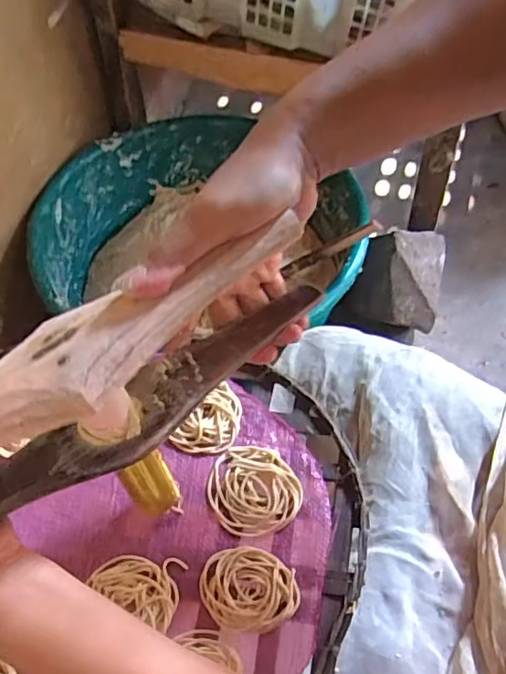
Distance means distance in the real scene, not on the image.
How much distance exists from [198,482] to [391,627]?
0.613ft

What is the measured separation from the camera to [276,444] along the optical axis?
44.8 centimetres

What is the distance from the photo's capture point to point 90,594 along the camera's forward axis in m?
0.296

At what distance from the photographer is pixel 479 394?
553 mm

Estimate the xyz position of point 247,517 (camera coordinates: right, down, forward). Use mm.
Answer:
(-4, 143, 402)

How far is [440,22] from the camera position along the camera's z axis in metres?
0.357

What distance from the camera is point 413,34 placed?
0.358 meters

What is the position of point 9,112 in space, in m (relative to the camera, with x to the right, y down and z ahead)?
(-0.293, -0.240, 0.781)

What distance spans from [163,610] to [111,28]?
2.585ft

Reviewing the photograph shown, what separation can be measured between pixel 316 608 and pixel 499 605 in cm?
14.3

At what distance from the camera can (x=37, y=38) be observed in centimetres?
81.9

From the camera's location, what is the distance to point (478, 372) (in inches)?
32.49

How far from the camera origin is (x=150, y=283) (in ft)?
0.999

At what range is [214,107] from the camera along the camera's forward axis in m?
1.274

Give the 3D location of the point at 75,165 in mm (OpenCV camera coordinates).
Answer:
(-243, -204, 869)

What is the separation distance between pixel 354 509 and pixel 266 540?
72 mm
